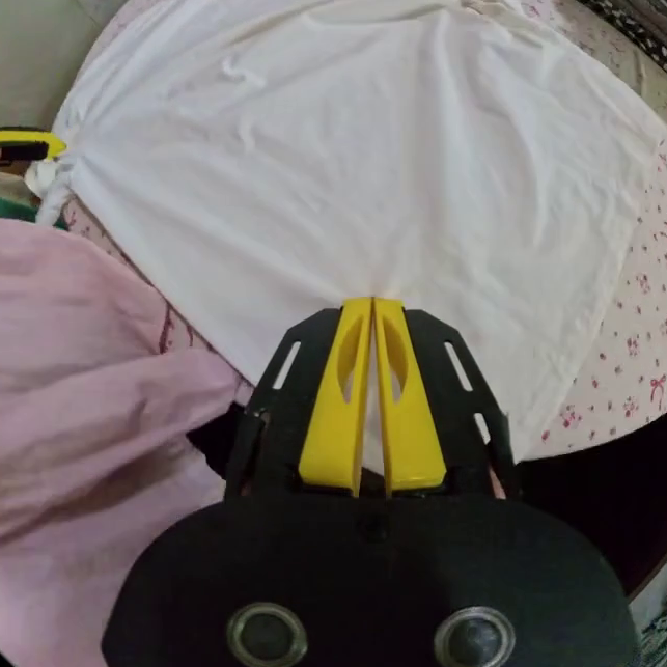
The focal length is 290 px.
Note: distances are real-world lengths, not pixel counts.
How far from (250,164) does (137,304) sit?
12.3cm

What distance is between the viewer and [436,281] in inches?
6.04

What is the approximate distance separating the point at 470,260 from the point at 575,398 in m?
0.113

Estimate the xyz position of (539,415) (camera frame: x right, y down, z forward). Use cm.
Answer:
(12.2, 5.3, 14.4)

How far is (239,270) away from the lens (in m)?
0.171

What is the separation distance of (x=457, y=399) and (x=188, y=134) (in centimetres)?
25.0

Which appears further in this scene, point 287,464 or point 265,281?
point 265,281

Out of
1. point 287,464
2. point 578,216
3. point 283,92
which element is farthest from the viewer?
point 283,92

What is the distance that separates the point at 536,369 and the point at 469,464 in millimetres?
122

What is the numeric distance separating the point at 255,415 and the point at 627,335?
0.749ft

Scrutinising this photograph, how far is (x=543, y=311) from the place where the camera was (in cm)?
14.3

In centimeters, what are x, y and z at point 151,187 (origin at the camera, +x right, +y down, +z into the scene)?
(-14.3, -10.6, 18.3)

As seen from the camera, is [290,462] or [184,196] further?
[184,196]

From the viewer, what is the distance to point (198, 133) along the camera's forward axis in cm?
17.8

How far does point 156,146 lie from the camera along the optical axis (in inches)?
7.24

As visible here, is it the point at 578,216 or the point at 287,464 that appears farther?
the point at 578,216

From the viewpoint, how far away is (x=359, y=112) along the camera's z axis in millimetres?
160

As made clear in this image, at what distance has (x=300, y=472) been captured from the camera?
0.209 feet

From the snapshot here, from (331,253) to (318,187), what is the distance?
44 mm

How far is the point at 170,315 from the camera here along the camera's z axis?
0.595 ft

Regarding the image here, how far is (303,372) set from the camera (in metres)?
0.086

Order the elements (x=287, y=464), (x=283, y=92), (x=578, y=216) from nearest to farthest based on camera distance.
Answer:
(x=287, y=464) → (x=578, y=216) → (x=283, y=92)

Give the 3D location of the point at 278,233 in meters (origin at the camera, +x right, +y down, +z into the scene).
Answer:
(-0.034, -0.059, 0.167)
